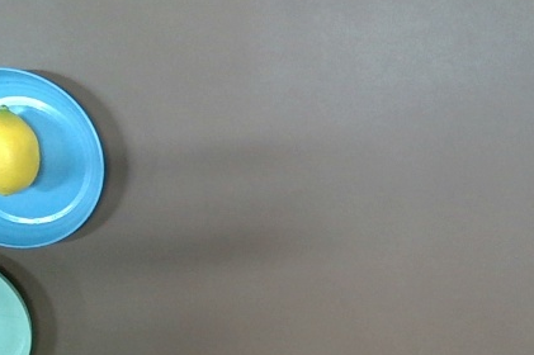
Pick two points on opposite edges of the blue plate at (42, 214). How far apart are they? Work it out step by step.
Physical size ≈ 19.7 cm
Edge pixels: (15, 70), (15, 246)
Size in pixels = 246 − 70 = 176 px
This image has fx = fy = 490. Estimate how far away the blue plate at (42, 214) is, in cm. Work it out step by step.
Distance = focal length × physical size ÷ size in pixels = 490 × 19.7 ÷ 176 = 54.8 cm
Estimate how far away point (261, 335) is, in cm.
60.5
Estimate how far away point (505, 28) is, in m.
0.536
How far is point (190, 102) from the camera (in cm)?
54.7
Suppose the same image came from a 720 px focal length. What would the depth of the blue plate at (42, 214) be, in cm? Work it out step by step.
Distance = focal length × physical size ÷ size in pixels = 720 × 19.7 ÷ 176 = 80.6 cm
